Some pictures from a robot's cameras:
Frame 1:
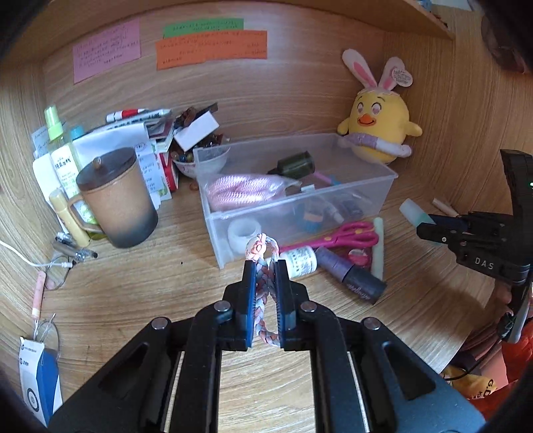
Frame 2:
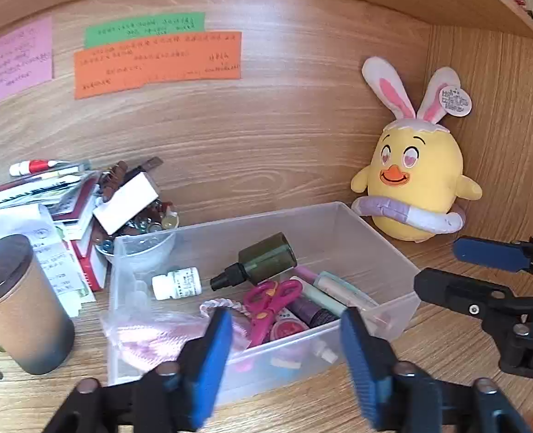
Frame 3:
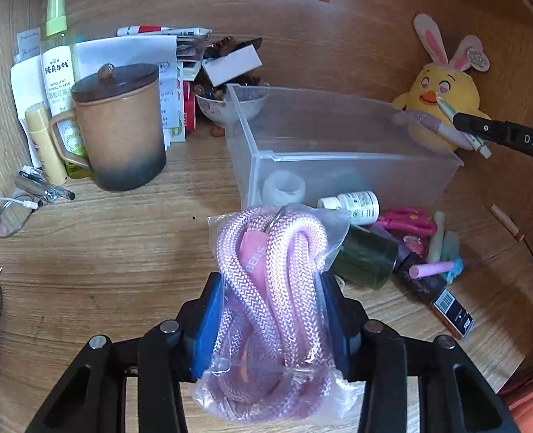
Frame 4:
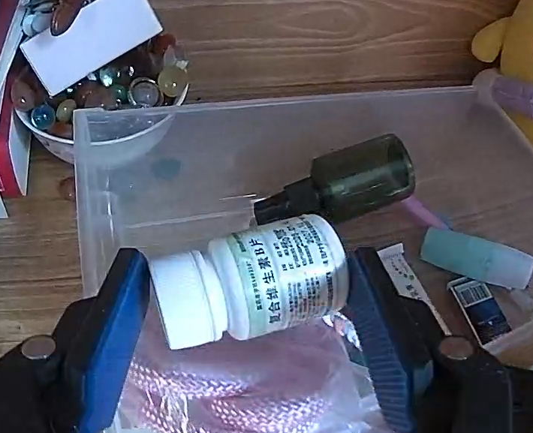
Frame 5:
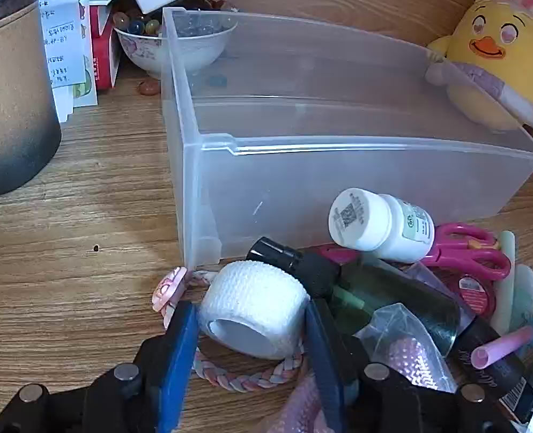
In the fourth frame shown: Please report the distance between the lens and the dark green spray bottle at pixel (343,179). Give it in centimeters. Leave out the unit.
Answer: 25.7
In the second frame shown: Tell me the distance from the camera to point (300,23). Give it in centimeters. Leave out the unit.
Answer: 31.3
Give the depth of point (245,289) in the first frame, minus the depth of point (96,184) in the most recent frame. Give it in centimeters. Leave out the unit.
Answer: -9.2
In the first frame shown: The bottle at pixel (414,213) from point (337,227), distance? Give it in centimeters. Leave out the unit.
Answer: 10.9
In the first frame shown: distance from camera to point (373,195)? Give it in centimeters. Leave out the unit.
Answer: 25.1
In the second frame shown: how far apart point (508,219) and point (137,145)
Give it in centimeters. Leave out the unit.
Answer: 51.4
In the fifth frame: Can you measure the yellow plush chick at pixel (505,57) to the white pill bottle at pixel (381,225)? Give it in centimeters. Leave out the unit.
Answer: 31.9
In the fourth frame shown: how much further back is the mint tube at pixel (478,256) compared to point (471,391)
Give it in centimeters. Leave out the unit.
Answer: 18.4
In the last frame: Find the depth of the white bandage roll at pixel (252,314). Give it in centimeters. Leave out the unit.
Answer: 10.6
